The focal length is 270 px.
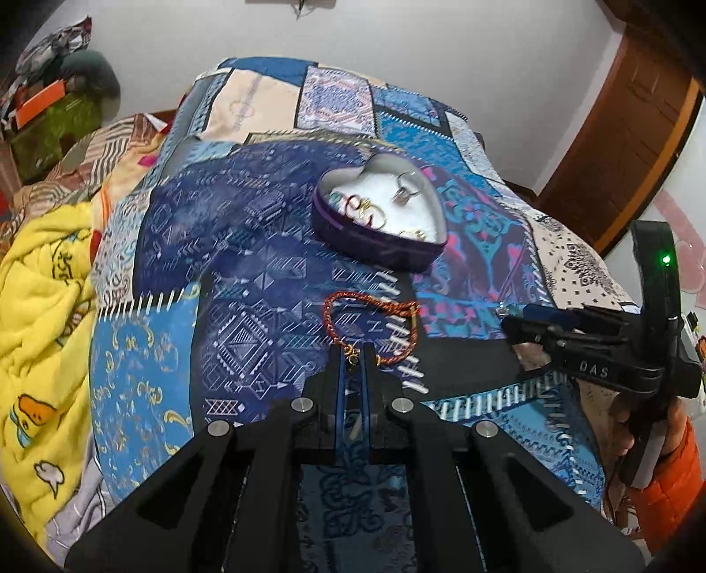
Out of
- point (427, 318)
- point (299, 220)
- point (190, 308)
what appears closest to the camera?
point (190, 308)

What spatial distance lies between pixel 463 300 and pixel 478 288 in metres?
0.028

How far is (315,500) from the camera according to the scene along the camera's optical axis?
0.306 feet

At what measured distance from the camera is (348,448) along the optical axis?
10.8 cm

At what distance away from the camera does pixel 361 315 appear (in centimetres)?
16.4

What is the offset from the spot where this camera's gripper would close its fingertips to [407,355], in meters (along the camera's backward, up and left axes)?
(-0.021, -0.007, -0.031)

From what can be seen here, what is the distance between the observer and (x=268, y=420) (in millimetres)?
69

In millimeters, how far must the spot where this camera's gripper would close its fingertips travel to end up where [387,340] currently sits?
33

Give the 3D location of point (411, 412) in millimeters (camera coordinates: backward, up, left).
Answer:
(-72, -38, -17)

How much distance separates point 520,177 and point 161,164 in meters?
2.289

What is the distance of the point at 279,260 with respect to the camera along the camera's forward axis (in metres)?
0.171

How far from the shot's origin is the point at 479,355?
171 millimetres

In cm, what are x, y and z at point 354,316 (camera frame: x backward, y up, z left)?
(-16.1, -1.9, 0.0)

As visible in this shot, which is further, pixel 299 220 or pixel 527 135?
pixel 527 135

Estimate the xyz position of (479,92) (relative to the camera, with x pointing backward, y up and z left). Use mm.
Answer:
(-1167, 1125, -736)

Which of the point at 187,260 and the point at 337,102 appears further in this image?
the point at 337,102

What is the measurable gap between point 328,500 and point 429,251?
161 mm

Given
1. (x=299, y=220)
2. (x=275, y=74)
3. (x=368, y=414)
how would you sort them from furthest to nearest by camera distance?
(x=275, y=74) → (x=299, y=220) → (x=368, y=414)

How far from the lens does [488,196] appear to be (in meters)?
0.309

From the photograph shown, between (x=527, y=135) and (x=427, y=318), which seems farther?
(x=527, y=135)

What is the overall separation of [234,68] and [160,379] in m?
0.619

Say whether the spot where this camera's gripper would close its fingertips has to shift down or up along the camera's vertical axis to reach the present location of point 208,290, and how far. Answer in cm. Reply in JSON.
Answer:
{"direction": "up", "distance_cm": 3.1}

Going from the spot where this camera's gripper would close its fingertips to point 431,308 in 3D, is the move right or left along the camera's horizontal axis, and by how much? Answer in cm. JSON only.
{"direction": "right", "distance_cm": 5.4}

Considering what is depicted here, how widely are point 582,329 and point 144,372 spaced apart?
325mm

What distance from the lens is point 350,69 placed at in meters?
1.035

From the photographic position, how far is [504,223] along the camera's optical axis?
261 millimetres

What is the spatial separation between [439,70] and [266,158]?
143.6 centimetres
